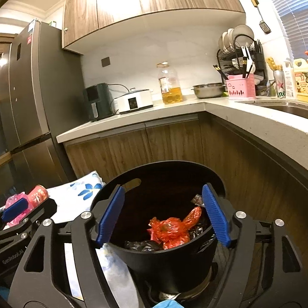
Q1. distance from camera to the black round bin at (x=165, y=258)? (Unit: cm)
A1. The camera is 12.9 centimeters from the black round bin at (x=165, y=258).

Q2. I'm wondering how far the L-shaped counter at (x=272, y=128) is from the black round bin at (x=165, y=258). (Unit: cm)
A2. Best guess: 25.0 centimeters.

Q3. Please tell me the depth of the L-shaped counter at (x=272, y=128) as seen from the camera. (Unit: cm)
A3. Around 17.9 centimeters.

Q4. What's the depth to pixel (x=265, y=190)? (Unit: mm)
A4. Pixel (x=265, y=190) sits about 260 millimeters away.

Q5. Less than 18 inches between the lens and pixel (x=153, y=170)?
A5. Yes

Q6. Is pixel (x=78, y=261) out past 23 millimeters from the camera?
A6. Yes

